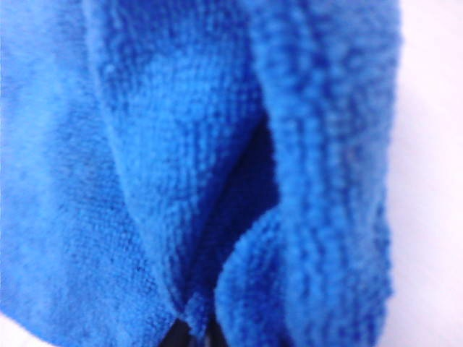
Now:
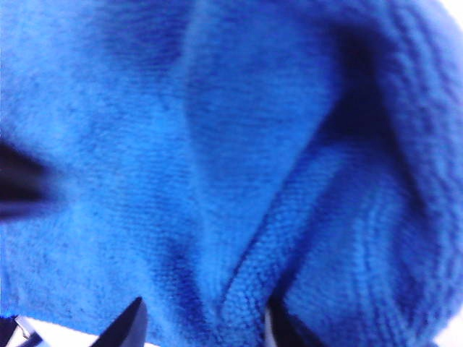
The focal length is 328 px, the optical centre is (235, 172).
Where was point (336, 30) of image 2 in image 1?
moved
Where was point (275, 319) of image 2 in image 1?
on the gripper
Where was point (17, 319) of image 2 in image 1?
out of view
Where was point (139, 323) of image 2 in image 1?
on the gripper
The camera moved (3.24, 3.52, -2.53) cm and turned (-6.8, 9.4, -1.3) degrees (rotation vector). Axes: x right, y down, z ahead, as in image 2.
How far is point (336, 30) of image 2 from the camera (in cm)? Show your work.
Match in image 1: it moved, so can't triangulate
Depth ≈ 6.9 cm
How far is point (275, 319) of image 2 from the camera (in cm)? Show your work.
Match in image 1: it moves with the camera, so can't triangulate
Depth ≈ 8.5 cm
